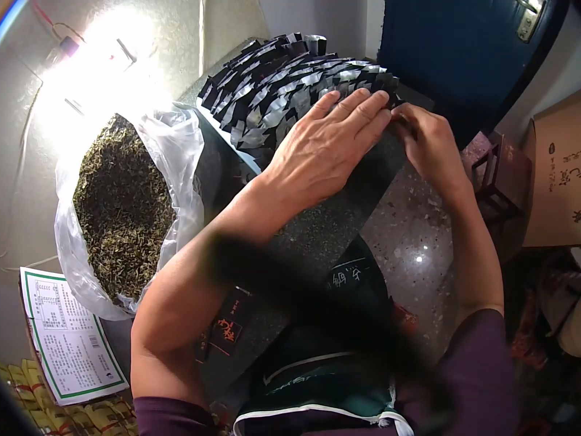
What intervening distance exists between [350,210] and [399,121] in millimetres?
164

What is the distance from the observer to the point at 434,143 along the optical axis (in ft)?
0.67

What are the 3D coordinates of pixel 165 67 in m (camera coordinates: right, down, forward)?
(-0.338, -0.394, 0.420)

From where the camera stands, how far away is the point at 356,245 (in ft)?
1.56

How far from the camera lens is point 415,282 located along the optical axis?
0.94 m

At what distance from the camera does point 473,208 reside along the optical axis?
21.1 cm

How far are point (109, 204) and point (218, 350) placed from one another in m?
0.34

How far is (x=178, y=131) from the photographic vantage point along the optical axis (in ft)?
0.81

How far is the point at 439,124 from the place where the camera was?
194 mm

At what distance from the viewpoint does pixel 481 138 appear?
99.3cm

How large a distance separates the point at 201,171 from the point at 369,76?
28.3 centimetres

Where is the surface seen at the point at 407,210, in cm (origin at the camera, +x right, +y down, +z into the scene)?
(59.6, -3.7, 102.8)

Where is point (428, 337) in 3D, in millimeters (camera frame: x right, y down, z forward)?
(685, 617, 849)

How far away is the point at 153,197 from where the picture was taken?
0.34 meters

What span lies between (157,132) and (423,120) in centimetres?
32.6

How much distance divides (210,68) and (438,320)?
1430mm

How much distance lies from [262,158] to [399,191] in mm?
973

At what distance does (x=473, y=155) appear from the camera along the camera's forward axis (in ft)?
3.33
